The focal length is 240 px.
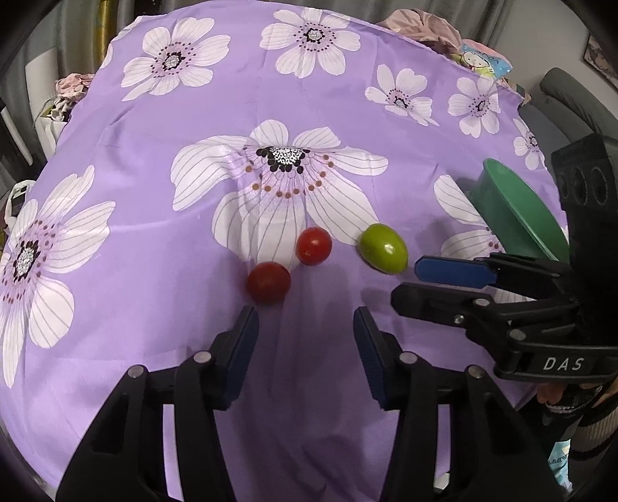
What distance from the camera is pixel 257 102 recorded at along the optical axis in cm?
33.7

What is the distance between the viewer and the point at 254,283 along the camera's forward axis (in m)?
0.14

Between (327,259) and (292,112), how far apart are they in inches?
10.87

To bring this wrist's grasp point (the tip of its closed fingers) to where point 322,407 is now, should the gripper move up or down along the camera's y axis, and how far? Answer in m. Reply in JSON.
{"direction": "down", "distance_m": 0.061}

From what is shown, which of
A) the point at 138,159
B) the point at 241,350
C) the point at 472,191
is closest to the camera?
the point at 241,350

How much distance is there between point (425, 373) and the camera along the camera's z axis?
0.07m

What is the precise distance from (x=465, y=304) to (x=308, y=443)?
0.380 feet

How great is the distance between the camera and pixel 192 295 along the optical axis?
0.441 ft

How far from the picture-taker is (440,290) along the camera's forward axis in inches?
4.10

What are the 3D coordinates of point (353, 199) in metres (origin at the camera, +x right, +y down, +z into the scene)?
(0.045, -0.055, 0.236)

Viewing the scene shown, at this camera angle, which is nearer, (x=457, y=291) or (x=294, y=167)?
(x=457, y=291)

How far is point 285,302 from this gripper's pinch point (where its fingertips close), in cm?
3.4

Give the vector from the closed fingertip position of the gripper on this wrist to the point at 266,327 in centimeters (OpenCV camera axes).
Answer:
(-2.8, 1.4, 1.6)

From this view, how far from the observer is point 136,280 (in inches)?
5.54

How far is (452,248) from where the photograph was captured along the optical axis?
0.742 ft

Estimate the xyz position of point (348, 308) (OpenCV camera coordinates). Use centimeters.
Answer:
(2.8, 4.1, 16.8)

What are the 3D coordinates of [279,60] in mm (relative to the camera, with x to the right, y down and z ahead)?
(-68, -430, 400)

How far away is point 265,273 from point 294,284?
0.100 feet

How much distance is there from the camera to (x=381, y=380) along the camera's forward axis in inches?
2.90

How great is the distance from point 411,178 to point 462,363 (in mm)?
211

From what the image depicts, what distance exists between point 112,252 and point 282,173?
0.17m

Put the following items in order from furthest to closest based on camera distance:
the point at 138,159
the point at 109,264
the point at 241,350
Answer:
the point at 138,159 > the point at 109,264 > the point at 241,350

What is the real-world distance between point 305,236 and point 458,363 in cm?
16.4

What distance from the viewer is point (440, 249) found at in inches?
8.91

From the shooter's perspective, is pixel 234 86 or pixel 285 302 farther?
pixel 234 86

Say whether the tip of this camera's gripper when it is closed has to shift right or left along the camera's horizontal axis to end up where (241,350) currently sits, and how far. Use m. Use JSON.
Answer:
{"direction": "left", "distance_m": 0.028}

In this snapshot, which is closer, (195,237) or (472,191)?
(195,237)
